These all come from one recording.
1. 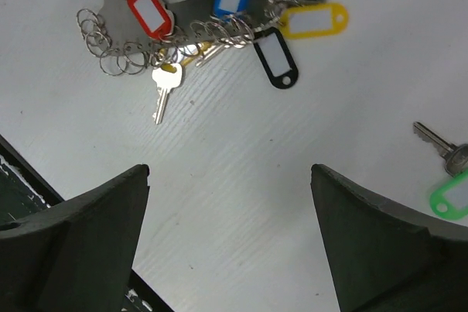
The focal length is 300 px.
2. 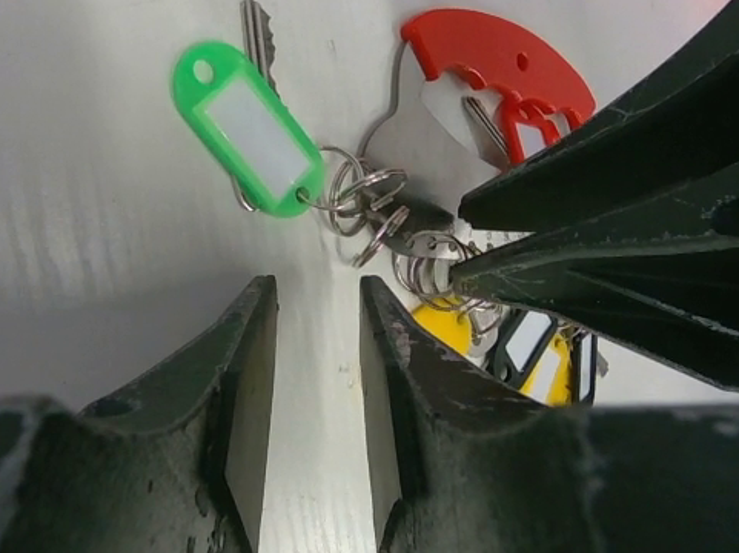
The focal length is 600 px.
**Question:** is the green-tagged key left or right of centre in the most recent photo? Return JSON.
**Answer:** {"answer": "left"}

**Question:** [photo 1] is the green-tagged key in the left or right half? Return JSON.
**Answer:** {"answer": "right"}

